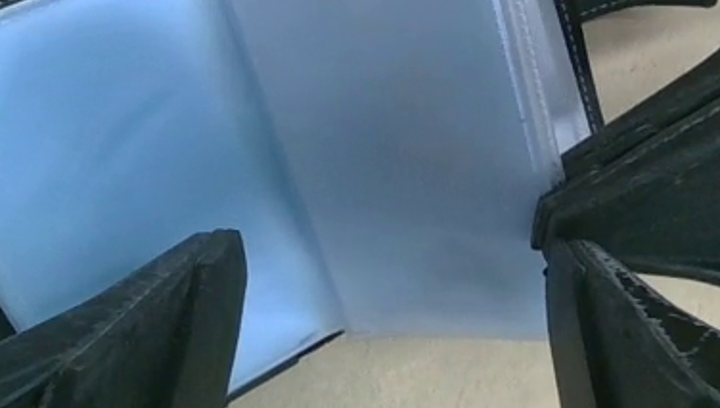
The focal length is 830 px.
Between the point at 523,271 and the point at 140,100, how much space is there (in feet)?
0.272

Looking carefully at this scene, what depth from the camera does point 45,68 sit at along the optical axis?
0.158 meters

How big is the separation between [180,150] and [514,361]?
11.8cm

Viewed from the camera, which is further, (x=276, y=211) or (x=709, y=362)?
(x=276, y=211)

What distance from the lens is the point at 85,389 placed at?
0.294 ft

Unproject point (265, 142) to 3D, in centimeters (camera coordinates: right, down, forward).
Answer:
(-1.9, -1.3, 17.5)

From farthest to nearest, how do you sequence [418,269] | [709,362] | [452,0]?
[418,269]
[452,0]
[709,362]

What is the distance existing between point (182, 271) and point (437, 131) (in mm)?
57

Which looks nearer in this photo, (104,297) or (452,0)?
(104,297)

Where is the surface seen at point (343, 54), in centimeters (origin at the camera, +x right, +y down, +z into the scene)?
(-0.3, -2.9, 15.6)

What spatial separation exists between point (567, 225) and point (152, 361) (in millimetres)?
78

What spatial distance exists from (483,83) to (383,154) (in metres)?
0.027

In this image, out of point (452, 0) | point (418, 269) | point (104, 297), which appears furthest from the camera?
point (418, 269)

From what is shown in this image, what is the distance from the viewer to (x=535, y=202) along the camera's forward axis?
15.7 cm

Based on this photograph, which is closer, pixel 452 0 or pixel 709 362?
pixel 709 362

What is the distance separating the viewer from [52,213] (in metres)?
0.165

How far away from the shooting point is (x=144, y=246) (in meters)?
0.174

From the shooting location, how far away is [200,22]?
0.163 metres

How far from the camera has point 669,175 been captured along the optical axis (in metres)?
0.140

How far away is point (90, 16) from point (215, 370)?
2.76 inches

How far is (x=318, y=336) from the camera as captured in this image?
0.198 m

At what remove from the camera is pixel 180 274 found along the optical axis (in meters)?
0.122

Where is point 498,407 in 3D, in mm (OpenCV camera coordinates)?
(40, 57, 239)
